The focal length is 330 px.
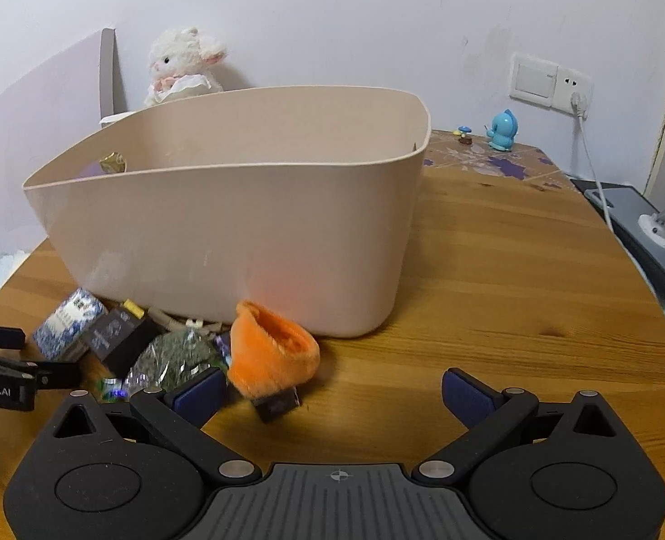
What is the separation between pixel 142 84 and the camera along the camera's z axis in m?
0.578

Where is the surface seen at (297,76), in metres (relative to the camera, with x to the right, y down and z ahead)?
(-0.065, -0.361, 0.555)

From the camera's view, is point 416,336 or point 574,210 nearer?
point 416,336

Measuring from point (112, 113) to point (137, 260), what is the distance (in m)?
0.639

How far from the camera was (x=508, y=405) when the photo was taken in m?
0.078

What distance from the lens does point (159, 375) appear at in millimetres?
163

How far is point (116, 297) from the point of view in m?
0.224

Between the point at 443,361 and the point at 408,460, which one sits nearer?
the point at 408,460

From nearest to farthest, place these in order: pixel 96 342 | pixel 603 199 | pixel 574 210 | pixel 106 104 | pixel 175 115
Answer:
pixel 96 342, pixel 175 115, pixel 574 210, pixel 603 199, pixel 106 104

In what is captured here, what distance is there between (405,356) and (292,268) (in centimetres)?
9.2

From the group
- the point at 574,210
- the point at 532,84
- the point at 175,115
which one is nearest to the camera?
the point at 175,115

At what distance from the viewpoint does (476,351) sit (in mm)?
202

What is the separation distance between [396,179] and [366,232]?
27 mm

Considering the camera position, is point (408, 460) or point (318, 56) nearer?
point (408, 460)

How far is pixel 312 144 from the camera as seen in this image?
32.2 cm

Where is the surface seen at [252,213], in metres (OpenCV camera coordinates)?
(-0.035, -0.025, 0.144)

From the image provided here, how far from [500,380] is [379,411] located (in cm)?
7.9

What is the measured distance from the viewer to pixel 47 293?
0.260 meters

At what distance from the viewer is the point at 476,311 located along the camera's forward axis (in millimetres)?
228

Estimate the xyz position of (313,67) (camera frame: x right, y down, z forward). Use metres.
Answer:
(-0.035, -0.371, 0.541)

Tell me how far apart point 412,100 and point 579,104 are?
0.474 meters

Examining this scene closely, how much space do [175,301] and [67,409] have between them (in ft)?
0.472

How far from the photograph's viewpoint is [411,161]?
13.3 cm
